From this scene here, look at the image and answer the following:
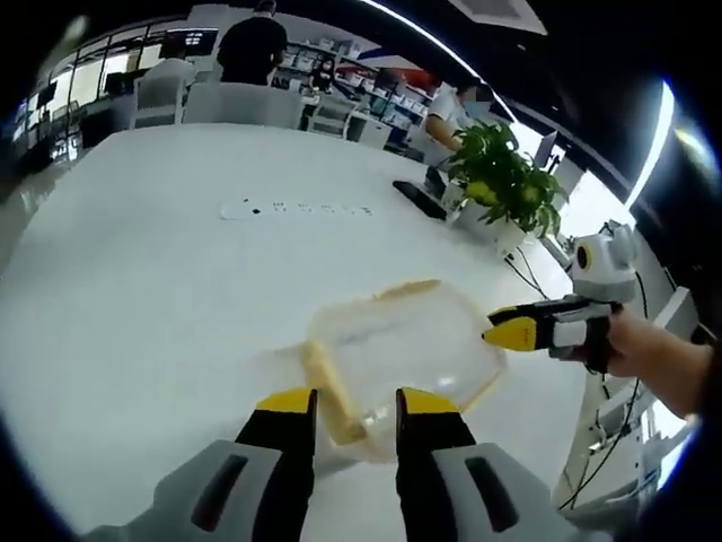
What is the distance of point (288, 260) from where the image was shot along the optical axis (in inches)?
10.66

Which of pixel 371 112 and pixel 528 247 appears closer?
pixel 528 247

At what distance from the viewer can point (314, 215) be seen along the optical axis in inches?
14.15

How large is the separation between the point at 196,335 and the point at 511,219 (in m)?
0.672

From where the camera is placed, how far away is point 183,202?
26.5 cm

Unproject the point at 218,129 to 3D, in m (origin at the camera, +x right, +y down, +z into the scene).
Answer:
(-0.426, -0.463, 0.531)

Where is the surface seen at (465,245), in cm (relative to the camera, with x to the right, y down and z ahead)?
(26.3, -8.4, 53.4)

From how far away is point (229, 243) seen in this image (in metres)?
0.251

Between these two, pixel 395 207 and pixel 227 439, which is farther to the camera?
pixel 395 207

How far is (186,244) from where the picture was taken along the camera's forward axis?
0.223 metres

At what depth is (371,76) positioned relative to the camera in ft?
10.822

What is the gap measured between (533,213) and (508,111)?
6.161 meters

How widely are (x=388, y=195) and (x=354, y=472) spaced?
54.4 centimetres

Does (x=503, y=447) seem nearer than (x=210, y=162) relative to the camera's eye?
Yes

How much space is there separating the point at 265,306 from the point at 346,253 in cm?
14.3

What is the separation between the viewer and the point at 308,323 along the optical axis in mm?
223

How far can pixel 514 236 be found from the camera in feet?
1.707

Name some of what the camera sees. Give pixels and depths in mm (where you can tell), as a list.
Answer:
- dark phone (423, 201): 594 mm
- white table (135, 294)
- clear plastic container (397, 353)
- potted plant (504, 186): 470 mm
